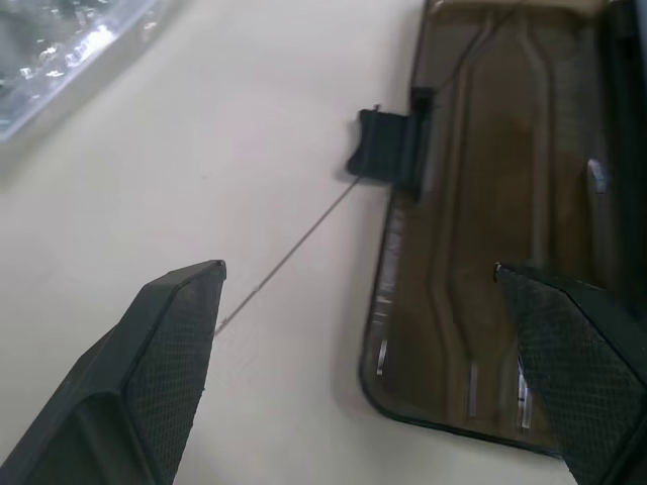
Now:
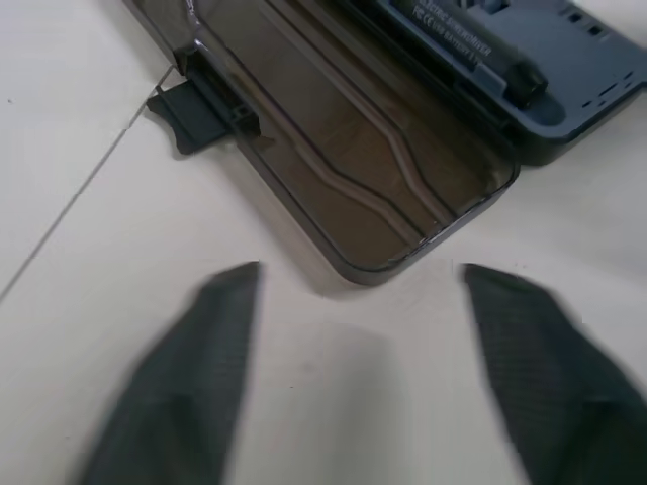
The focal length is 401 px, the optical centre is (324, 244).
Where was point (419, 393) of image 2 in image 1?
out of view
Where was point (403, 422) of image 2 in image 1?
out of view
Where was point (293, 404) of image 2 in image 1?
out of view
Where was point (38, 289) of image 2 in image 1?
hidden
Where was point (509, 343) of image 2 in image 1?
on the gripper
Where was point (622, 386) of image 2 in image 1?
on the gripper
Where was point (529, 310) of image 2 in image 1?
on the gripper
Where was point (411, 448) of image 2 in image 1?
out of view
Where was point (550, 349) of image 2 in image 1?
on the gripper
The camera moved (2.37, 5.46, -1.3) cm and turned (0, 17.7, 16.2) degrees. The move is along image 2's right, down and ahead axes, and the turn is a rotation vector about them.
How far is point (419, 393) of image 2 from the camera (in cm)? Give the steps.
Match in image 1: out of view, so can't triangulate
Depth by eye ≈ 12.3 cm
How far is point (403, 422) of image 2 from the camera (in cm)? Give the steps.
Match in image 1: out of view, so can't triangulate
Depth by eye ≈ 11.8 cm
